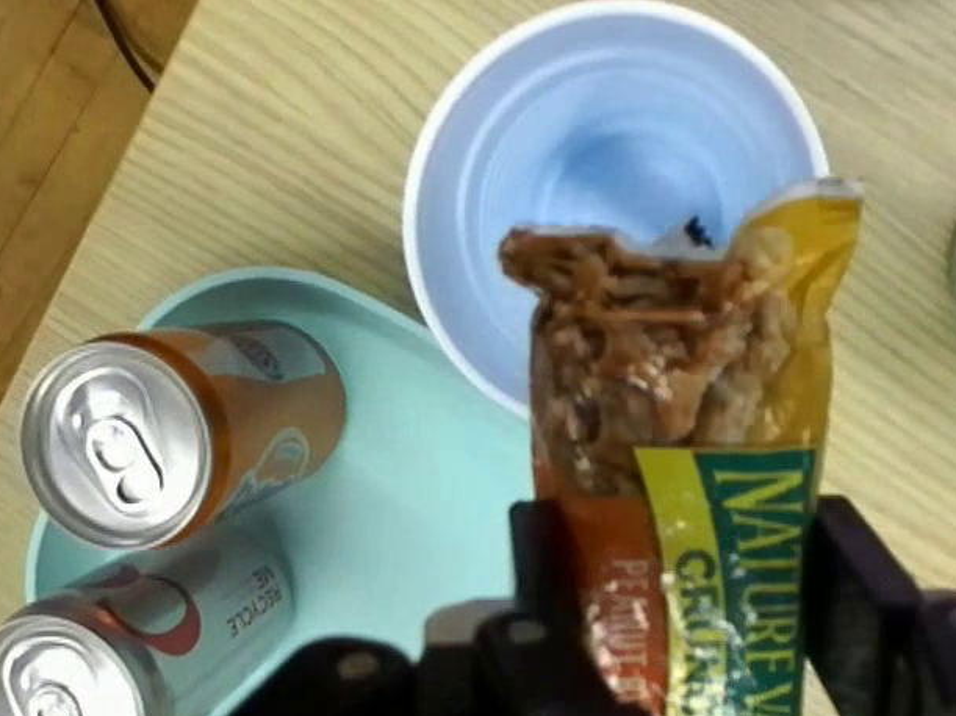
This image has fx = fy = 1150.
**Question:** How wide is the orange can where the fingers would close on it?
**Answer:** 53mm or so.

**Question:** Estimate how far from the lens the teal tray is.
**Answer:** The teal tray sits about 397mm away.

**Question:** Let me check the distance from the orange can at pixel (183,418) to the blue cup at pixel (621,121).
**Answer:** 131mm or so.

